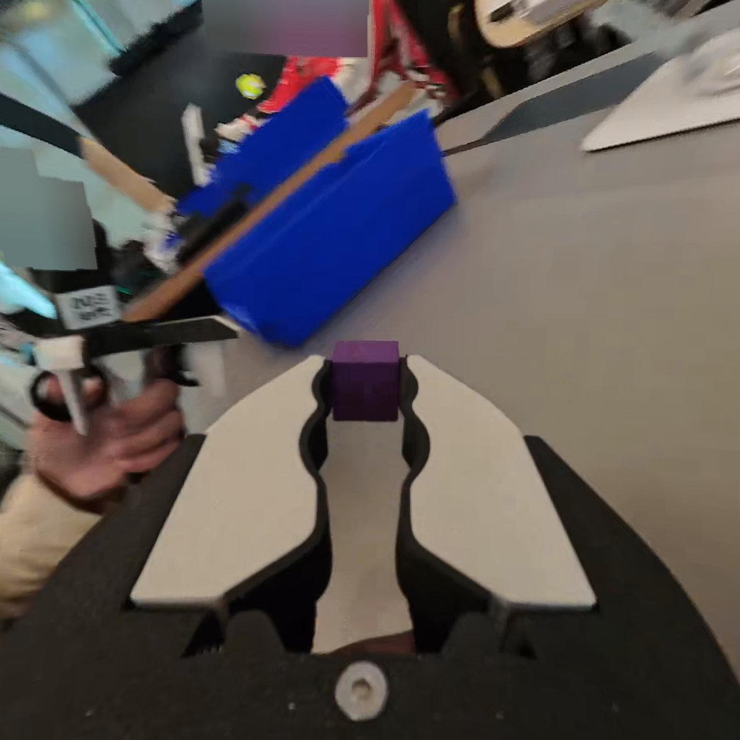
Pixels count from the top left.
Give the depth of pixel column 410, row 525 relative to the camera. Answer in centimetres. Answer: Its depth is about 7.2 cm.
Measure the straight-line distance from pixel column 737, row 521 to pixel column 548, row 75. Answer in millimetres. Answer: Roughly 3082 mm.
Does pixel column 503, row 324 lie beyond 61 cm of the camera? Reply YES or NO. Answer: NO
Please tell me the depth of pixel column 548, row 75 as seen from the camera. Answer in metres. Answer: 2.547 m from the camera.
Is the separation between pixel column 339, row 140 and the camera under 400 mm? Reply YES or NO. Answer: NO
